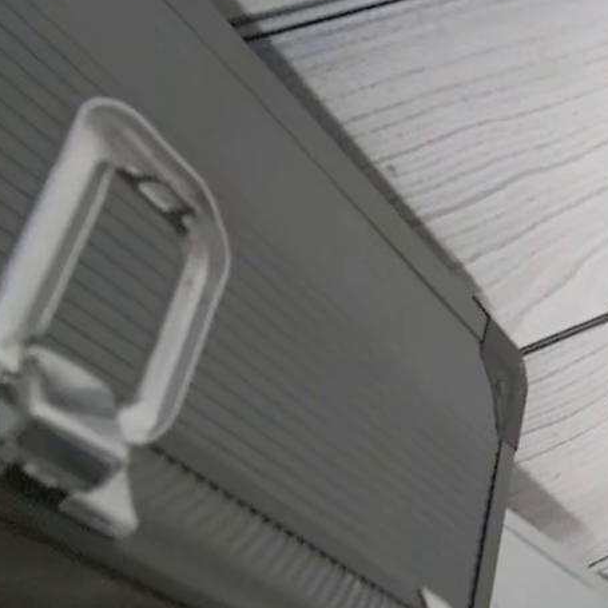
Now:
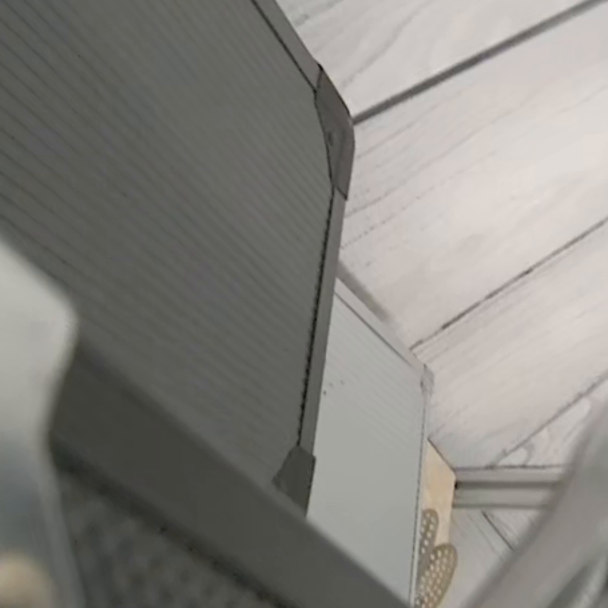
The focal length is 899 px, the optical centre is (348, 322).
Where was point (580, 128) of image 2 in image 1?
out of view
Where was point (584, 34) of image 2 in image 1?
out of view
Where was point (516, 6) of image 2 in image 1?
out of view
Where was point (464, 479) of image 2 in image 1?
out of view
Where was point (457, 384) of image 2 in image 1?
out of view
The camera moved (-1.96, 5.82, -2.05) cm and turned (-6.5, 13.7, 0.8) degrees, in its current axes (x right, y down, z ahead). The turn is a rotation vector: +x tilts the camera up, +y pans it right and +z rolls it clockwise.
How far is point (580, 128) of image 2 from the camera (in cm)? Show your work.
Match in image 1: out of view, so can't triangulate
Depth ≈ 45.9 cm
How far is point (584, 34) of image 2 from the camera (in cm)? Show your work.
Match in image 1: out of view, so can't triangulate
Depth ≈ 41.0 cm
